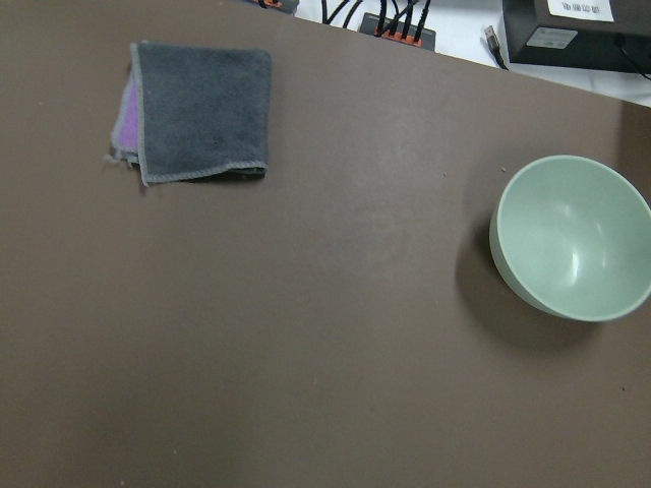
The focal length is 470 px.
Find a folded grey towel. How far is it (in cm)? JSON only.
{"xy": [198, 113], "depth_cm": 40.9}
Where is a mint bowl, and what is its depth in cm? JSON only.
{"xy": [573, 235], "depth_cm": 40.3}
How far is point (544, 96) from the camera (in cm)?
46.6
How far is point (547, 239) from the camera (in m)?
0.405
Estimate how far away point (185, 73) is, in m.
0.417
